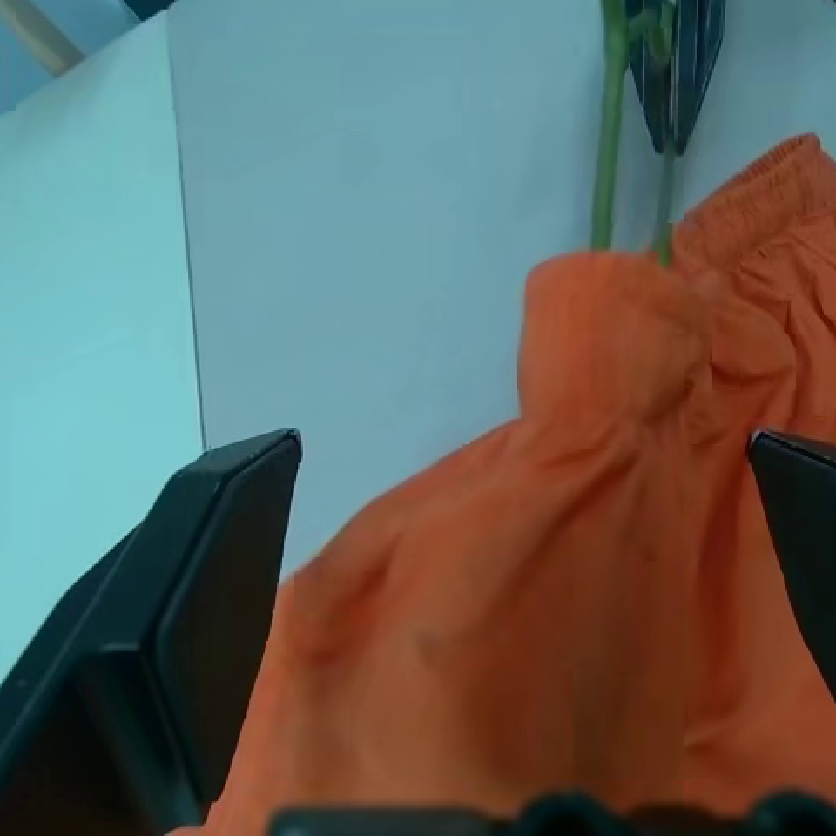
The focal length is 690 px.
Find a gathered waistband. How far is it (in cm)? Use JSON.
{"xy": [793, 182], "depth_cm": 25.2}
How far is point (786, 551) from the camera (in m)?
0.095
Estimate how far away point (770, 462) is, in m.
0.100
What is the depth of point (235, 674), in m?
0.076
